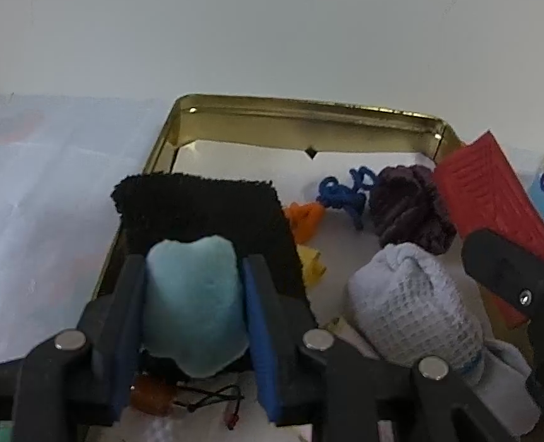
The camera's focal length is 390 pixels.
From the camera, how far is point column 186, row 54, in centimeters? Roughly 29.3 cm from the viewpoint.
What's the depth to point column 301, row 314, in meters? I'd say 0.095 m.
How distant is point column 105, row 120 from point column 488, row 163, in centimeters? Just about 28.1 cm.
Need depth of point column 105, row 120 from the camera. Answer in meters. About 0.291 m from the camera.
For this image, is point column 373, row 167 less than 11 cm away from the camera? Nope.
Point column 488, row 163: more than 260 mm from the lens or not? Nope.
